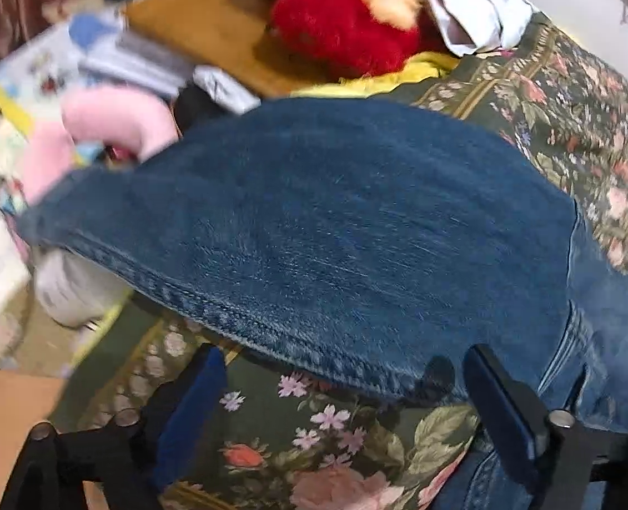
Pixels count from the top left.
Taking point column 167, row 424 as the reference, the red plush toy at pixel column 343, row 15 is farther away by 21.8 centimeters.
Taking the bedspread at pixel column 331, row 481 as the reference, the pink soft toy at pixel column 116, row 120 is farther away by 16.5 centimeters.
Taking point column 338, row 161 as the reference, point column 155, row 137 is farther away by 14.3 centimeters.
